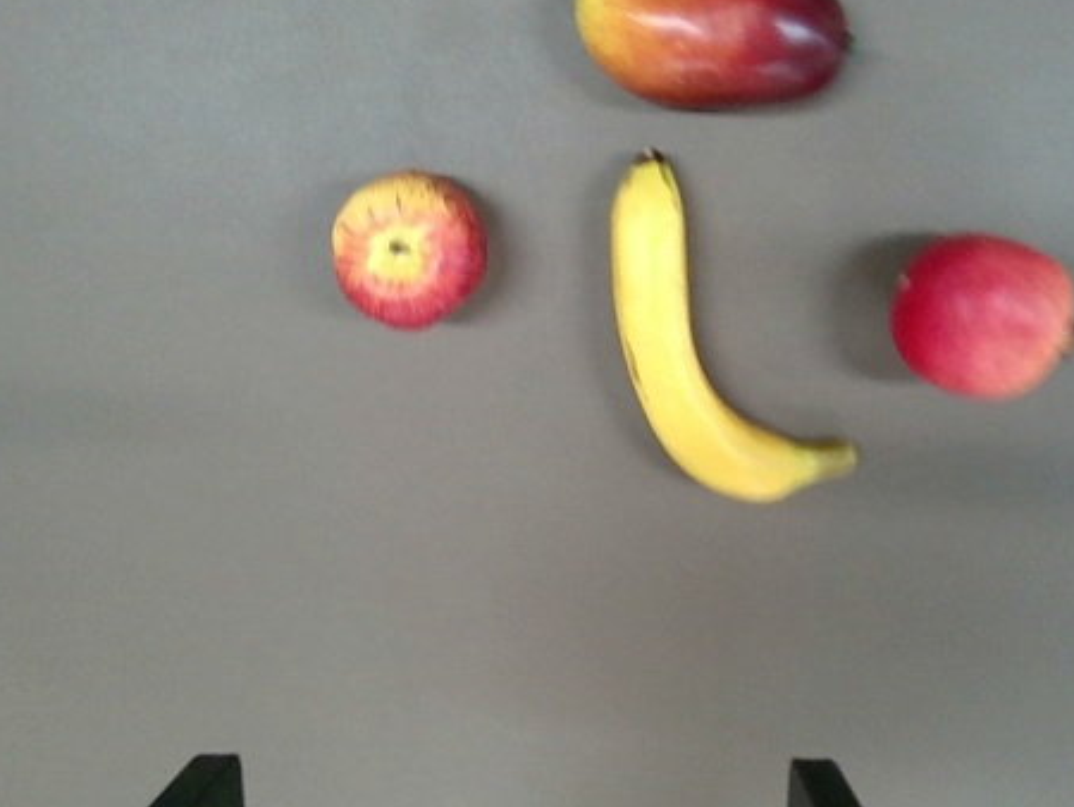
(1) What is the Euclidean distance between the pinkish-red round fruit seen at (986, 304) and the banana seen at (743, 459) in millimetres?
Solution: 135 mm.
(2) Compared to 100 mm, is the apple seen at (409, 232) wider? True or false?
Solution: False.
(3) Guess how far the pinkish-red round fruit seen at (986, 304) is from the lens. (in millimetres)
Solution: 403 mm.
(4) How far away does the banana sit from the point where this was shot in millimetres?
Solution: 471 mm.
